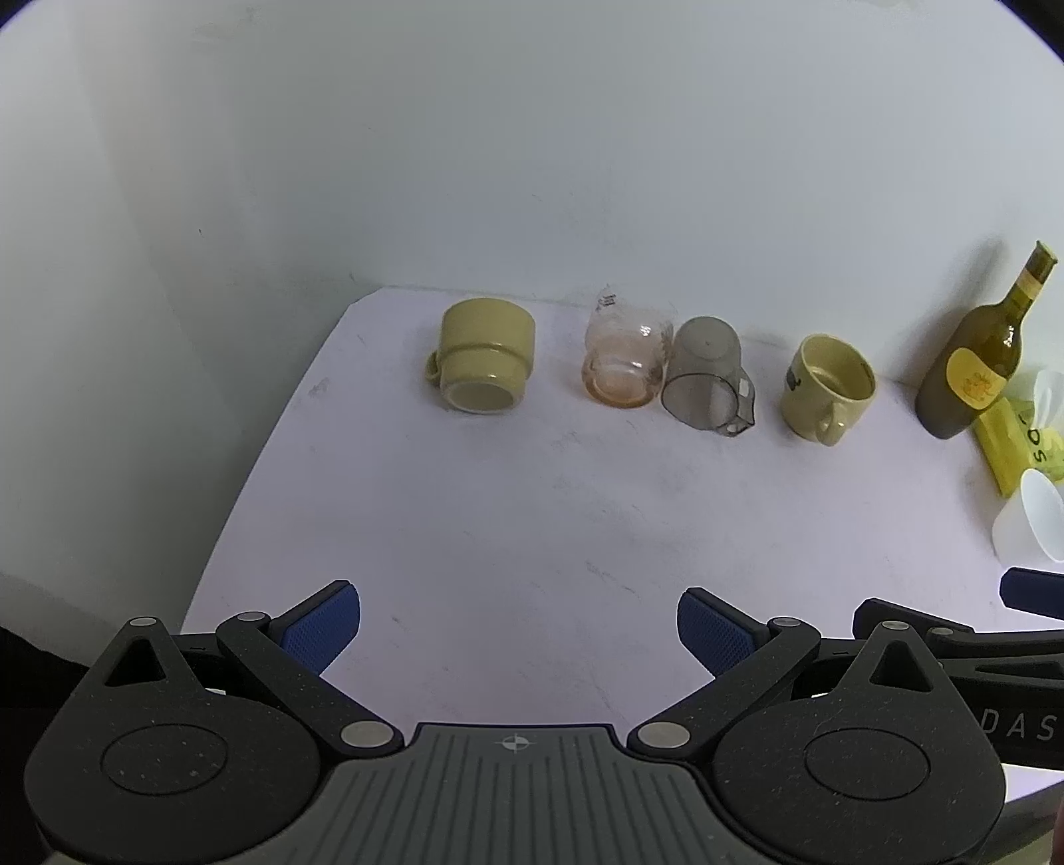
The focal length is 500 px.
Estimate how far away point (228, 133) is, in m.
0.417
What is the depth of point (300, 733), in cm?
5.8
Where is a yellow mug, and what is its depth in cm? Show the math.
Position in the image: (482, 361)
Edge pixels: (464, 411), (501, 299)
Size in the image = sqrt((501 - 464)^2 + (411 - 299)^2) = 118 px
True size: about 10.9 cm
Depth = focal length * true size / size in the image = 500 * 10.9 / 118 = 46.2 cm
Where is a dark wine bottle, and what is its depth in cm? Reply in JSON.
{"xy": [939, 400], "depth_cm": 42.9}
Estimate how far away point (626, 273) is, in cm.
51.2
